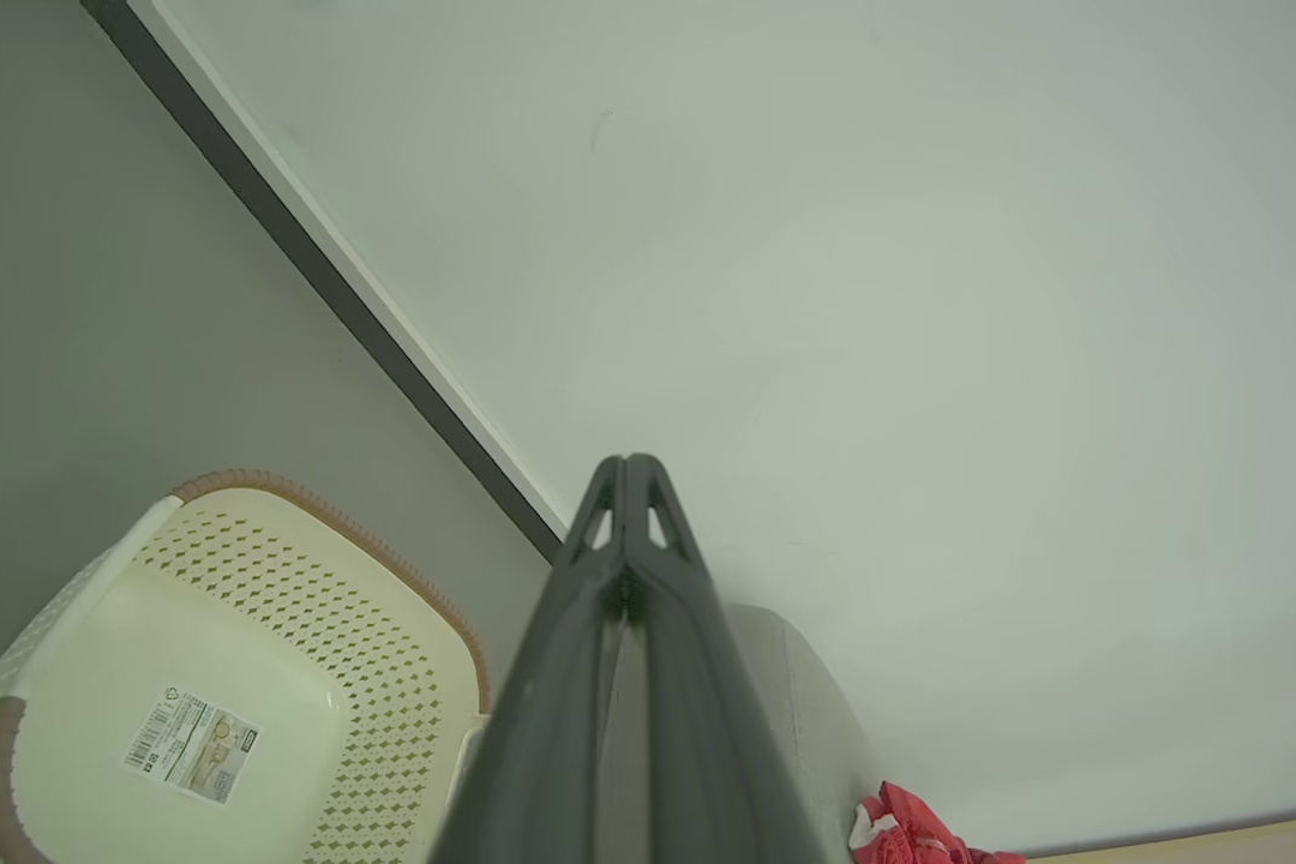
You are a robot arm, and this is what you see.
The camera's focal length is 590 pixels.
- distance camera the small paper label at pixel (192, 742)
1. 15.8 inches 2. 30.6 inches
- 1
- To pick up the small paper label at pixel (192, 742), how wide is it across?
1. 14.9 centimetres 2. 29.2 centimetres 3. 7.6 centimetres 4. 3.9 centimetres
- 3
